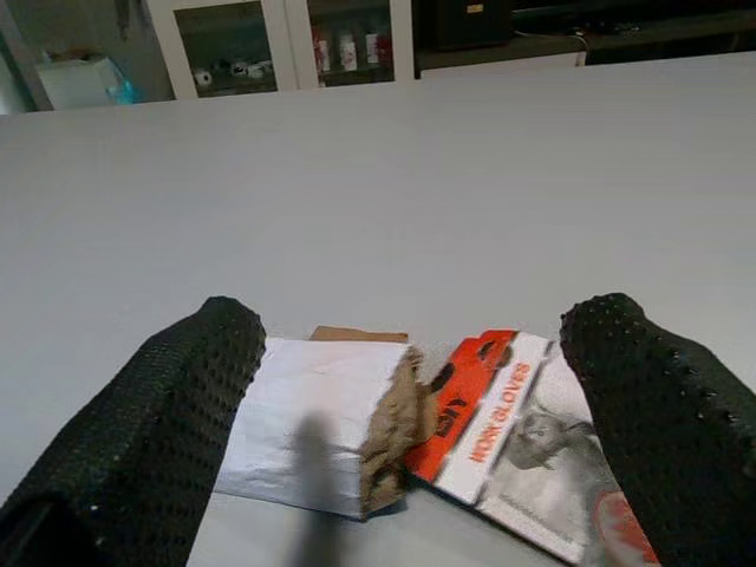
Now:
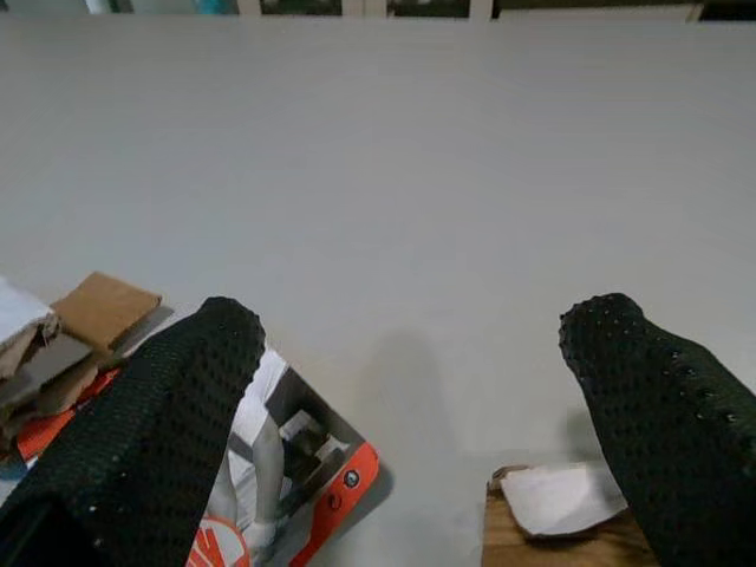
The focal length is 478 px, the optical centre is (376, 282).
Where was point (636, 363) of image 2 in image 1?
on the gripper
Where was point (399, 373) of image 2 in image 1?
hidden
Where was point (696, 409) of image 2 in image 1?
on the gripper
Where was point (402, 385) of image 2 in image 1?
hidden
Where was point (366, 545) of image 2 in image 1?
hidden
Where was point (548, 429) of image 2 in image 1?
out of view
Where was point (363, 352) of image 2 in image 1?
hidden
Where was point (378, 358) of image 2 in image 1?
hidden
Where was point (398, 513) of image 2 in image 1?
hidden
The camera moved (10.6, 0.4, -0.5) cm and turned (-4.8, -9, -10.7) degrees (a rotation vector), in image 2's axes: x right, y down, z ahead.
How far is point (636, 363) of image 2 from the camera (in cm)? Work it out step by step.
Match in image 1: it moves with the camera, so can't triangulate
Estimated depth ≈ 7.8 cm
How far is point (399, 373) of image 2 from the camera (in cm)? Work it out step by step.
Match in image 1: hidden, so can't triangulate
Estimated depth ≈ 16.1 cm
